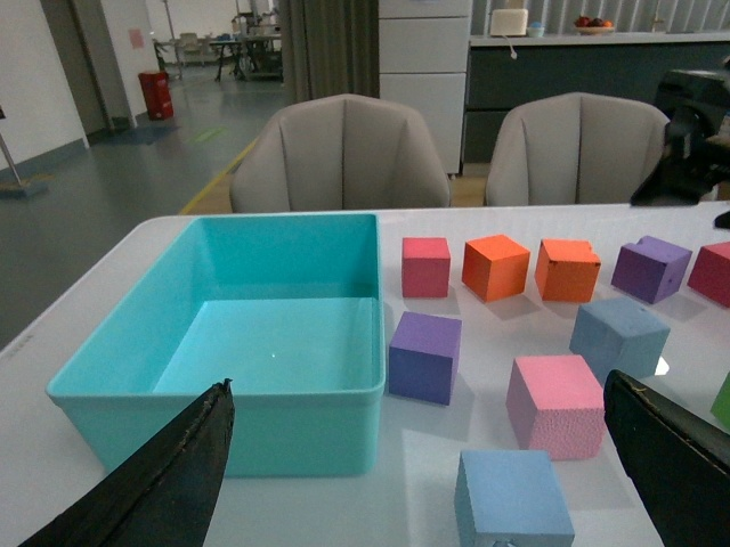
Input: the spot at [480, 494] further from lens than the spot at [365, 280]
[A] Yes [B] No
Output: B
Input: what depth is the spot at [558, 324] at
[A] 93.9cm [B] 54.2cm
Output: B
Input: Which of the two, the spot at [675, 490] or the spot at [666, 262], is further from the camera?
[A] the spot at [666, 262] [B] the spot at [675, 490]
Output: A
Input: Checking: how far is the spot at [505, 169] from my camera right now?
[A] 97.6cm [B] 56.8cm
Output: A
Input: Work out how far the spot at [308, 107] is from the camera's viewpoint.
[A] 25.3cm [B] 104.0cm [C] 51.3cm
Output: B
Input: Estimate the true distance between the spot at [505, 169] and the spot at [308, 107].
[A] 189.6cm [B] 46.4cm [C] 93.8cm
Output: B
